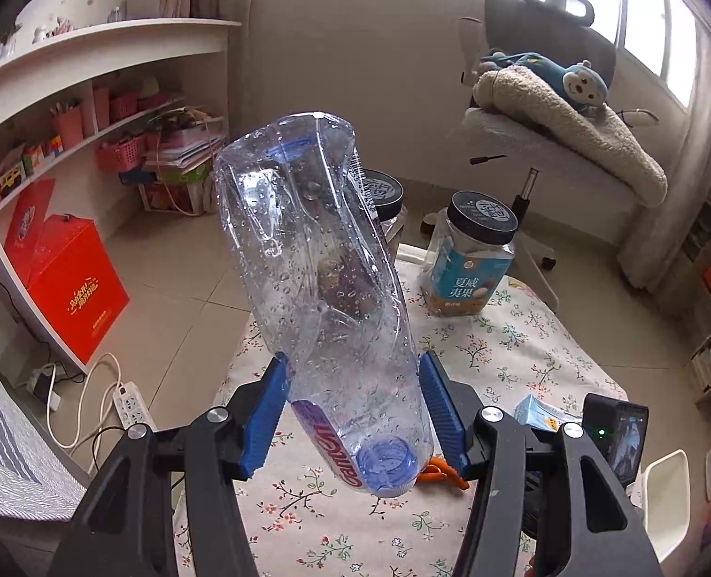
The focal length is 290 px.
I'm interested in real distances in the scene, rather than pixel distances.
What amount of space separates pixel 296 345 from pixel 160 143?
3.487ft

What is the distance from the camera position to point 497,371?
1.116 feet

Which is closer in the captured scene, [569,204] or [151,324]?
[151,324]

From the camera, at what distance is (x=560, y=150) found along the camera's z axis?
442mm

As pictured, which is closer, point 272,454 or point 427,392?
point 427,392

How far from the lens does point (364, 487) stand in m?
0.116

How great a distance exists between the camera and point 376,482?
0.114m

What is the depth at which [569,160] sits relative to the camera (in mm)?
441

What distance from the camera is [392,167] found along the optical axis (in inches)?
45.46

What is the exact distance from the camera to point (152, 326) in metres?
0.627

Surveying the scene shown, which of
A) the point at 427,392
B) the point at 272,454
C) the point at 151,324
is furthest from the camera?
the point at 151,324

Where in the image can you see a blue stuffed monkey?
(568,83)

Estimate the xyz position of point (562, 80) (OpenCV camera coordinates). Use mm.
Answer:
(476, -478, 401)

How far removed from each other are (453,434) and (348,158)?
100 millimetres

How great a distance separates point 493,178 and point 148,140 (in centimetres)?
140.6

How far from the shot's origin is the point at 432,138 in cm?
103.2

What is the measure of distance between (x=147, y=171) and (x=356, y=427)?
1143mm

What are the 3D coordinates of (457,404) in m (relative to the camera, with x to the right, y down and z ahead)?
(0.031, 0.036, 0.080)

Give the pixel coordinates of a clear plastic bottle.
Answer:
(324,277)
